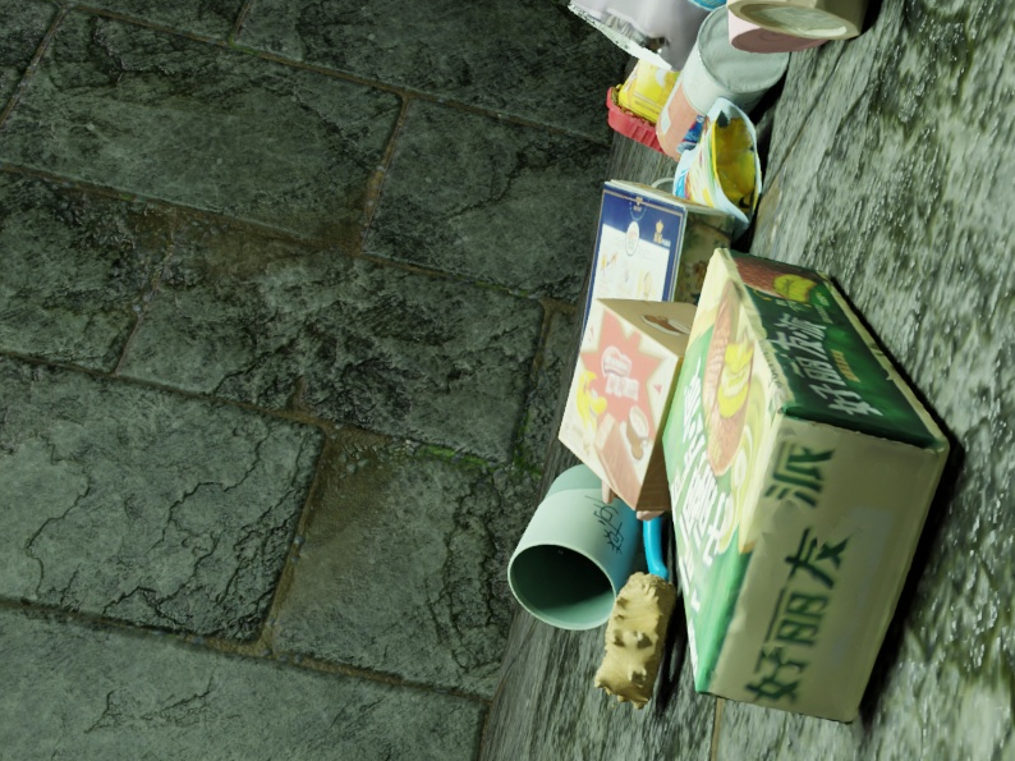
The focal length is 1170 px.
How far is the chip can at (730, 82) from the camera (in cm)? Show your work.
Edges: (757, 53), (674, 160)
True size across the view ≈ 11.2 cm
Size in the image = √((757 - 674)² + (160 - 53)²) = 135 px
Depth = focal length × true size / size in the image = 1170 × 11.2 / 135 = 97.1 cm
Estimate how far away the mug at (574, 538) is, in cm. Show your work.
Edges: (600, 481), (531, 615)
True size across the view ≈ 11.4 cm
Size in the image = √((600 - 531)² + (615 - 481)²) = 151 px
Depth = focal length × true size / size in the image = 1170 × 11.4 / 151 = 88.3 cm
